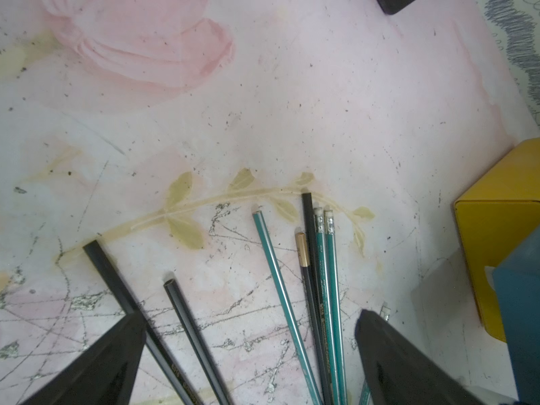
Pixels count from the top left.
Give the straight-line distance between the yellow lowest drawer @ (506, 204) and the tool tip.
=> Roughly 294 mm
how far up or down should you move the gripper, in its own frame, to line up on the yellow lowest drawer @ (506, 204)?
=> Down 22 mm
